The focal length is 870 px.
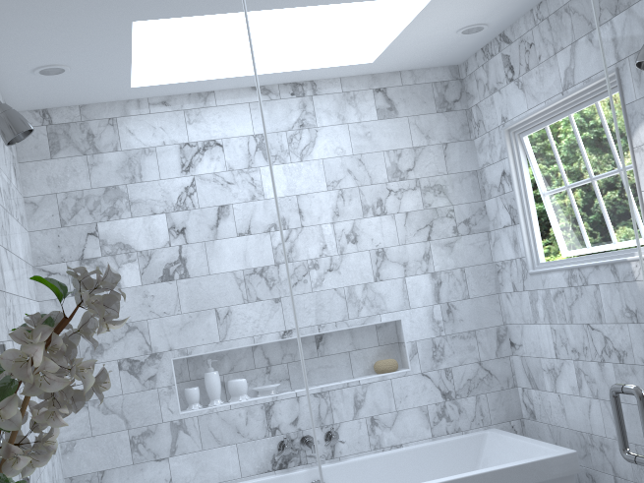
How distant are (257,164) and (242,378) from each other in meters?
1.69

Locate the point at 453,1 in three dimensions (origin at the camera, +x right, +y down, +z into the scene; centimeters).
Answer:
(98, -178, 647)

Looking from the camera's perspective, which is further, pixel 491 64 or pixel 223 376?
pixel 491 64

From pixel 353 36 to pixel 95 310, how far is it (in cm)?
605

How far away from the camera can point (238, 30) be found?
7042 millimetres

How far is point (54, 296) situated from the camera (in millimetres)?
6307

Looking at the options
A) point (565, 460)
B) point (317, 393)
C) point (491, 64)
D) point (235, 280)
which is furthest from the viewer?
point (491, 64)

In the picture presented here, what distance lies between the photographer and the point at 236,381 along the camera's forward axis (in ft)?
19.4

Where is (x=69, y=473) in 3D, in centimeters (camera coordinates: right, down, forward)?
(-167, 153, 574)

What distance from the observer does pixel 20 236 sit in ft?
20.3

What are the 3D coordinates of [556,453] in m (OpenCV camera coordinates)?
(1.34, 1.21, 4.98)

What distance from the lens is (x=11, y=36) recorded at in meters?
6.32

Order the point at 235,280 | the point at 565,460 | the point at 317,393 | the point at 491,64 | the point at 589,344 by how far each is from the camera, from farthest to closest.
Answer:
the point at 491,64 → the point at 235,280 → the point at 317,393 → the point at 589,344 → the point at 565,460

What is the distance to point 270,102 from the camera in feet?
22.8

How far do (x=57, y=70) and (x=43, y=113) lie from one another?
0.51 meters

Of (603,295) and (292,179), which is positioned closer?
(603,295)

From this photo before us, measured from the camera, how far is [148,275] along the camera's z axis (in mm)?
6317

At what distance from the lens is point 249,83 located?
22.8 ft

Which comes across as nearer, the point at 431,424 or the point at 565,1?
the point at 431,424

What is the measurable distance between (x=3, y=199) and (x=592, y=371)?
4054mm

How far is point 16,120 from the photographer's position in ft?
17.9

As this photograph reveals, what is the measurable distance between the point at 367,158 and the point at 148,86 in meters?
1.81

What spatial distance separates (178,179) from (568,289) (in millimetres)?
2986
